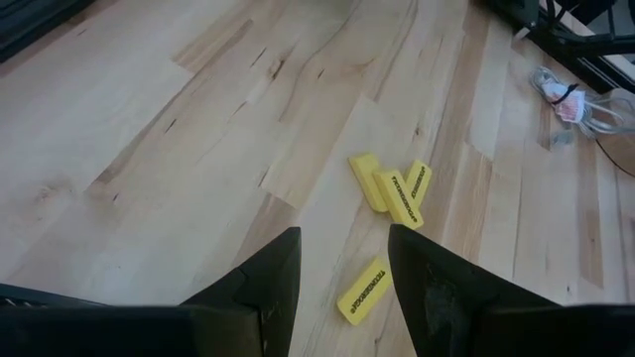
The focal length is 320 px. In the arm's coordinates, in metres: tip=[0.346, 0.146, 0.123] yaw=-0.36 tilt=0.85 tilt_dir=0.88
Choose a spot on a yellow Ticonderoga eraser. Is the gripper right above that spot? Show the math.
Yellow Ticonderoga eraser: pixel (358, 300)
Going straight down, the gripper lands at: (267, 287)
Error right in the image ≈ 0.068 m
Error up in the image ≈ -0.008 m
Image right, in the arm's axes = (cos(yaw), sin(yaw)) = (cos(-0.36), sin(-0.36)) = (0.936, -0.352)
Image up, in the arm's axes = (-sin(yaw), cos(yaw)) = (0.352, 0.936)
Move = error right × image right + error up × image up = 0.068 × (0.936, -0.352) + (-0.008) × (0.352, 0.936) = (0.061, -0.031) m
Target = tip + move = (0.346, 0.146) + (0.061, -0.031) = (0.407, 0.115) m
Length of the move = √(0.061² + (-0.031)²) = 0.068 m
Lined up (within 0.02 m)? 0.068 ≥ 0.02, so no
